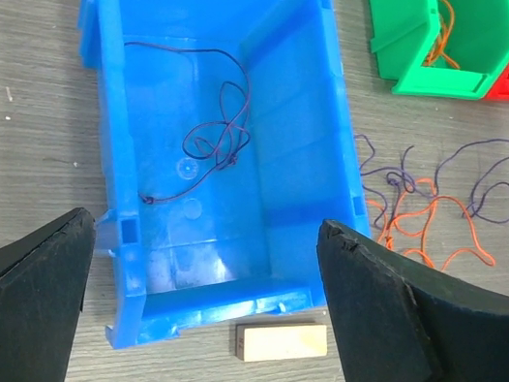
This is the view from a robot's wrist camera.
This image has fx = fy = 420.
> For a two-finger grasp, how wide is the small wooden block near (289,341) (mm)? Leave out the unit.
25
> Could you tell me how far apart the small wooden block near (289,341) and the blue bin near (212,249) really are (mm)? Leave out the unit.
95
